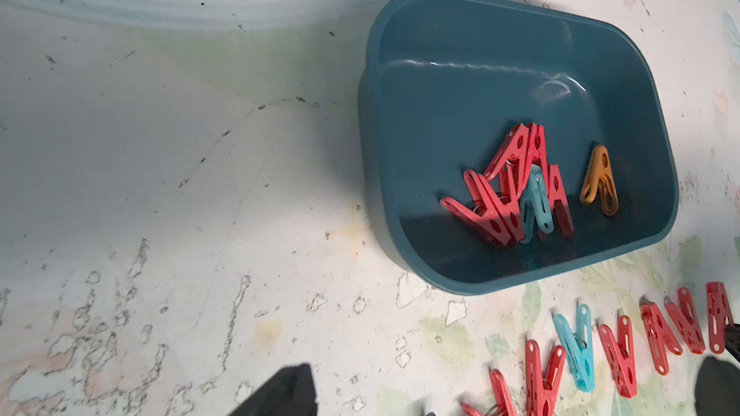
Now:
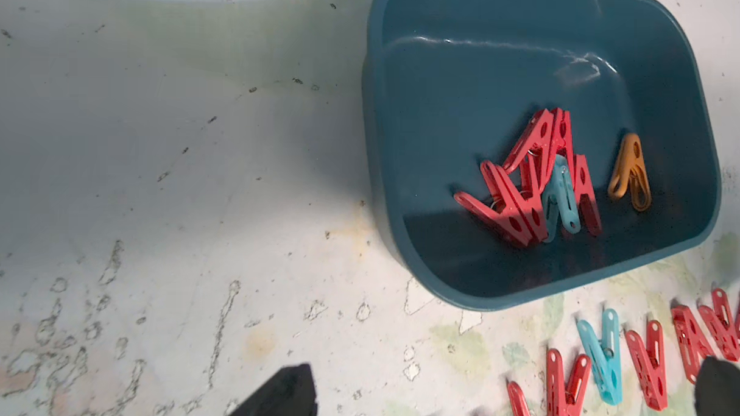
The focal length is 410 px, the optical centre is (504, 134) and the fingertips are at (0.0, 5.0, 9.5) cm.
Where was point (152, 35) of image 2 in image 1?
[174, 60]
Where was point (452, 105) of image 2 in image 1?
[438, 120]
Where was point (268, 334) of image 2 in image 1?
[275, 323]
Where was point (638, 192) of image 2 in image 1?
[607, 199]
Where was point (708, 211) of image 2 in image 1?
[667, 215]
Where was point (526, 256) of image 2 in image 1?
[506, 252]
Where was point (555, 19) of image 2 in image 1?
[529, 45]
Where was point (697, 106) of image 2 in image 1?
[656, 123]
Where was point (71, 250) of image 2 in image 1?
[104, 247]
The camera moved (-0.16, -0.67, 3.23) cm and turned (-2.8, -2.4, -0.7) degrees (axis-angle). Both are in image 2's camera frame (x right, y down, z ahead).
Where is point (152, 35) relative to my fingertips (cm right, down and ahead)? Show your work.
Match in image 1: (174, 60)
Lens distortion: small
Without the rotation = (174, 60) rotated by (2.8, 2.4, 0.7) degrees = (199, 38)
Shift in x = 199 − 152 = 47 px
Pixels from centre = 199 − 504 = -305 px
Depth = (focal length × move right − pixels from centre × move ahead) ÷ shift = (410 × (-0.16) − (-305) × 3.23) ÷ 47 = (-65.6 − (-985.15)) ÷ 47 = 919.55 ÷ 47 = 19.6 cm
Right of the camera ≈ -16.8 cm
Down from the camera ≈ -4.5 cm
From the fingertips = (right, down, depth) − fingertips = (-16.8, -4.5, 19.6) − (0.0, 5.0, 9.5) = (-16.8, -9.5, 10.1) cm
Between the fingers? no
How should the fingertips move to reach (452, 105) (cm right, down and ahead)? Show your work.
Match in image 1: (438, 120)
Lens distortion: small
Without the rotation = (438, 120) rotated by (2.8, 2.4, 0.7) degrees = (456, 99)
Shift in y = 99 − 105 = -6 px, too small to triangulate
Depth ≈ 26.2 cm
Right of the camera = (x − centre x) × depth ÷ focal length = (452 − 504) × 26.2 ÷ 410 = -3.3 cm
Down from the camera = (y − centre y) × depth ÷ focal length = (105 − 134) × 26.2 ÷ 410 = -1.9 cm
From the fingertips = (right, down, depth) − fingertips = (-3.3, -1.9, 26.2) − (0.0, 5.0, 9.5) = (-3.3, -6.9, 16.7) cm
Between the fingers? no
